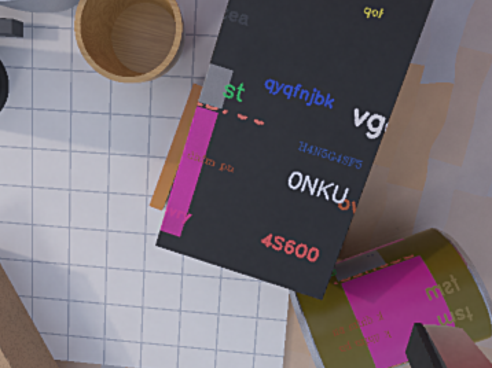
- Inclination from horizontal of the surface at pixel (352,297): 46 degrees
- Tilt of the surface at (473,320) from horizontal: 10 degrees
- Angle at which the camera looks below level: 79 degrees
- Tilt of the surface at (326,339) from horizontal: 18 degrees
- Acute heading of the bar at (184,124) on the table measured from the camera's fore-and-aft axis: 19 degrees
